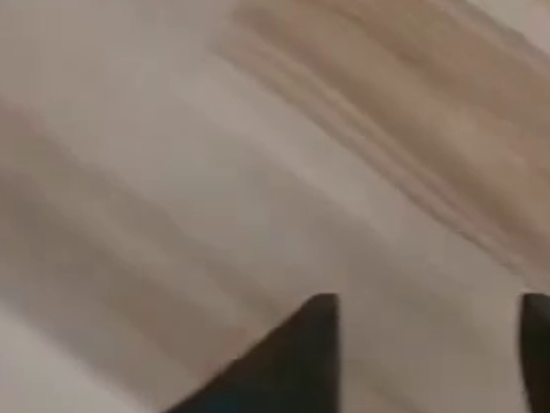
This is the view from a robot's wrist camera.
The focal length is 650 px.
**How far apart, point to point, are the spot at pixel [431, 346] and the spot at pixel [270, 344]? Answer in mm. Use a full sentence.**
Measured point to point, the spot at pixel [431, 346] and the spot at pixel [270, 344] are 129 millimeters apart.

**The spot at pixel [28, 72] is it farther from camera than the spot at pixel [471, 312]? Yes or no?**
yes

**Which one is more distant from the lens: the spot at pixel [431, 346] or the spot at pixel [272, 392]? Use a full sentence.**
From the camera's viewpoint, the farther of the spot at pixel [431, 346] and the spot at pixel [272, 392] is the spot at pixel [431, 346].

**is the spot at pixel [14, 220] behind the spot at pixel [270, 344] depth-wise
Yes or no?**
yes

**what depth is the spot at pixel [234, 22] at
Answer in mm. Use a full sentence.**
The camera is separated from the spot at pixel [234, 22] by 221 millimeters.

